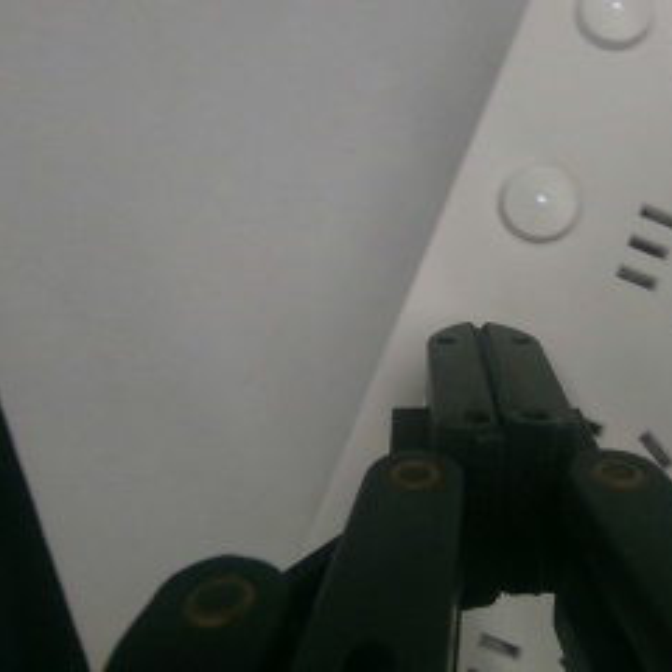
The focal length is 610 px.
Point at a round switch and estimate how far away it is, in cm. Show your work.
Position in the image: (539, 203)
Edge pixels: (499, 204), (578, 204)
Span in pixels = 578 − 499 = 79 px
Physical span ≈ 1.5 cm
Distance from the camera = focal length × physical span ÷ span in pixels = 610 × 1.5 ÷ 79 = 11.6 cm
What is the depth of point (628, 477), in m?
0.07
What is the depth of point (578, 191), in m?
0.12
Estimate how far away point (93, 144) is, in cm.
14.8
